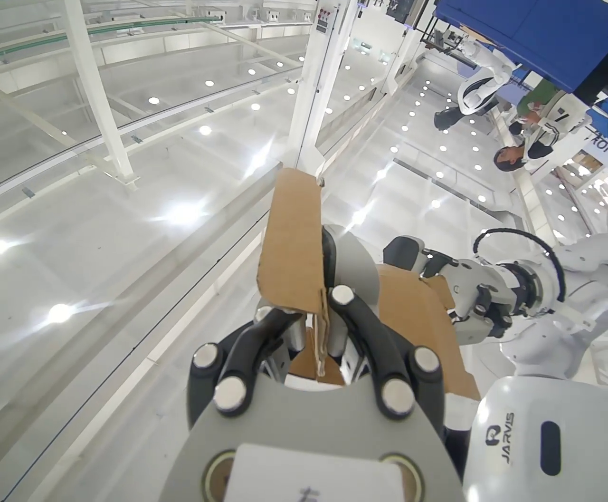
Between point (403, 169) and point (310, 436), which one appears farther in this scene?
point (403, 169)

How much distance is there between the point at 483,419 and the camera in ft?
1.217

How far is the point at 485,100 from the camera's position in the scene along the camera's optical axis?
1635 mm

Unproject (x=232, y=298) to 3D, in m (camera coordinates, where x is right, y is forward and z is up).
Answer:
(-1.429, 4.013, -1.091)

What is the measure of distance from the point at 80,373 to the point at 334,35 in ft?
22.992

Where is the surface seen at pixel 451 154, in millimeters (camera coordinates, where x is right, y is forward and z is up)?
(3911, 6470, 2359)

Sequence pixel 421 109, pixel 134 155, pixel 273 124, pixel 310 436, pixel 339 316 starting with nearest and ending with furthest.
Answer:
pixel 310 436 → pixel 339 316 → pixel 134 155 → pixel 273 124 → pixel 421 109

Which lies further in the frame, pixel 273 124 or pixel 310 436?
pixel 273 124

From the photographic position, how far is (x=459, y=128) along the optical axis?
276.53 inches

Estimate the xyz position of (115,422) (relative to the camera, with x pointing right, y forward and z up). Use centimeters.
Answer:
(-277.9, 277.9, -257.9)

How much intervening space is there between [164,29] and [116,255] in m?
4.661

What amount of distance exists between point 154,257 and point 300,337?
4452mm

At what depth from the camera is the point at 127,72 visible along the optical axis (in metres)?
4.262

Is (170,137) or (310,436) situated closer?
(310,436)

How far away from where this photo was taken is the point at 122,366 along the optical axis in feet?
9.278

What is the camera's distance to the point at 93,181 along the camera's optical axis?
3.805 metres

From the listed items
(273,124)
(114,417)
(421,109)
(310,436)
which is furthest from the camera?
(421,109)

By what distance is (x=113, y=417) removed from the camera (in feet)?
9.137

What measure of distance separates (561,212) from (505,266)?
6502mm

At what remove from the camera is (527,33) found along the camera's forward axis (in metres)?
0.755

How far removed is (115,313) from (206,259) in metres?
1.600

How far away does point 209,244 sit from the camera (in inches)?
174.03

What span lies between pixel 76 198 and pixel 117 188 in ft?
2.153
